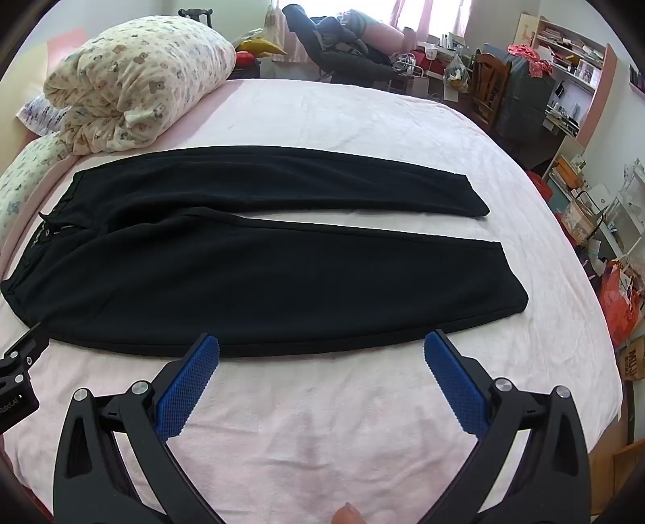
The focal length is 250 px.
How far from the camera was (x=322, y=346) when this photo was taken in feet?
0.766

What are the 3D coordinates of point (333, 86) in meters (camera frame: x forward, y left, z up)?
(0.815, -0.046, 0.708)

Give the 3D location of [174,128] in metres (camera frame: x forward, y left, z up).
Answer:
(0.496, 0.388, 0.352)

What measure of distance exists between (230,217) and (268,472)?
30.3 cm

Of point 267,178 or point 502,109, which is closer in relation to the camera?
point 267,178

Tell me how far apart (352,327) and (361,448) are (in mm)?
124

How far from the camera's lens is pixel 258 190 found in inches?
14.26

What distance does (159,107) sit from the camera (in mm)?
372

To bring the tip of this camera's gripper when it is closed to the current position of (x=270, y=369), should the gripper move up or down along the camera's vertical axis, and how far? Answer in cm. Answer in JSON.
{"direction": "down", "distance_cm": 6.7}

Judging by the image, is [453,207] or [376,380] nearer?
[376,380]

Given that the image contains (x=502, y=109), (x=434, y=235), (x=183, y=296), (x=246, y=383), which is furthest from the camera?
(x=502, y=109)

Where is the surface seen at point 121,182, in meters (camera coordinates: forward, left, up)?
(0.324, 0.366, 0.146)

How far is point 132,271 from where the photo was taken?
0.799 ft

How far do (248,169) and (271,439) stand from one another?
38.6 centimetres

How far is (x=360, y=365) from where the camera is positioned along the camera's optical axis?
0.763ft

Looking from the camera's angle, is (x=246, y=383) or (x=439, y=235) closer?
(x=246, y=383)

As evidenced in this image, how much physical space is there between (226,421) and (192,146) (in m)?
0.525

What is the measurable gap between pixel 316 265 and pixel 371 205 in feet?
0.485

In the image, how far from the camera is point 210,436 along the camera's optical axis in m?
0.169

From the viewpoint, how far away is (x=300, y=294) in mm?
266

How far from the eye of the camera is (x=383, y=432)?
190mm

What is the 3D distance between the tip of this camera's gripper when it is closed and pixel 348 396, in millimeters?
126

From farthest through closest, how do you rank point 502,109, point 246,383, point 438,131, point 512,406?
1. point 502,109
2. point 438,131
3. point 246,383
4. point 512,406

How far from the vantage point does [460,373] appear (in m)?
0.074

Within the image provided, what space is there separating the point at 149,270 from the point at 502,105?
1.889m

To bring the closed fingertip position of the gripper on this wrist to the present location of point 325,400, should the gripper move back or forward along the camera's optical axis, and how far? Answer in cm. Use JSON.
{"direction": "forward", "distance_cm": 7.8}

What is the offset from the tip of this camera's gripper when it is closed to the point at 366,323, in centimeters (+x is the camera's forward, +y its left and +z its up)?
(12.0, -4.5, -2.6)
